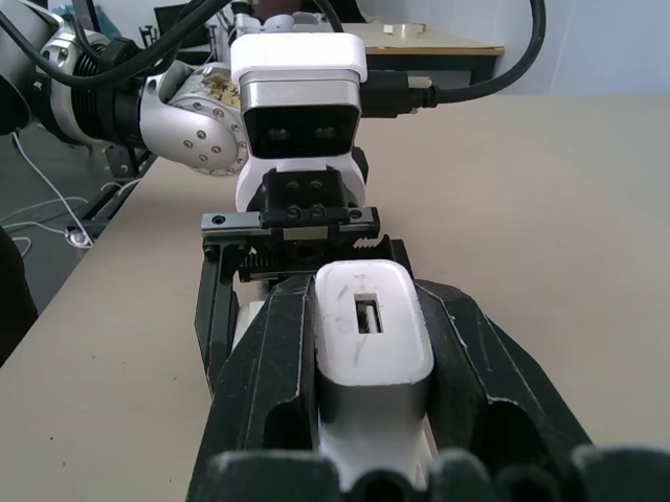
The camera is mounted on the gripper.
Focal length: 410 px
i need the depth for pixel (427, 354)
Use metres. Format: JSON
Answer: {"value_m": 0.076}
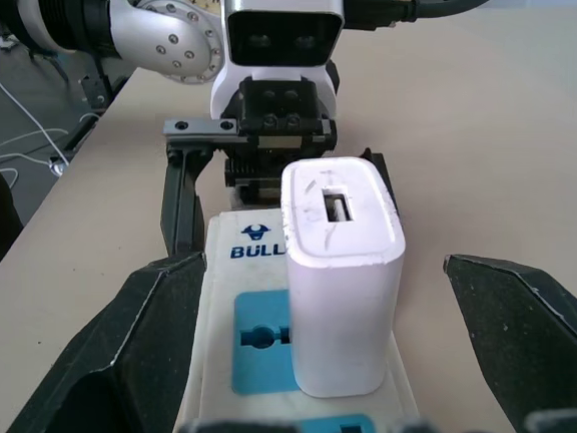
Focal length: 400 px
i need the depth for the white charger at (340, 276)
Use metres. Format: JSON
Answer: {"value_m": 0.080}
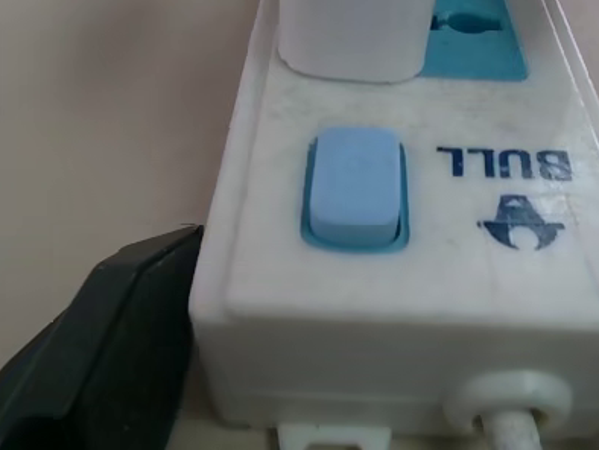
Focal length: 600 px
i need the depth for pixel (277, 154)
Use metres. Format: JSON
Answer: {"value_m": 0.082}
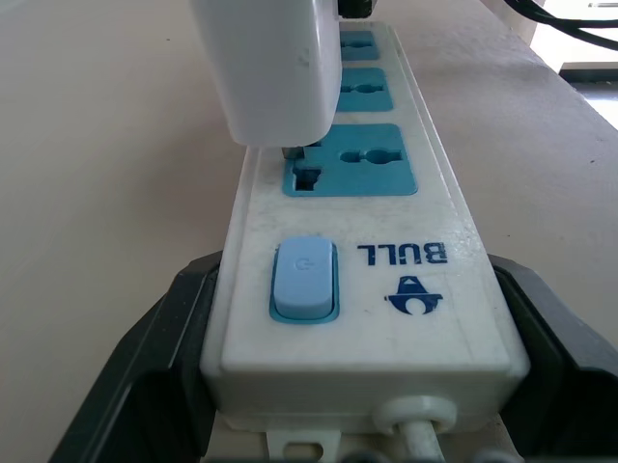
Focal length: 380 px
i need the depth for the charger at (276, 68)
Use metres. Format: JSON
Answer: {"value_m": 0.071}
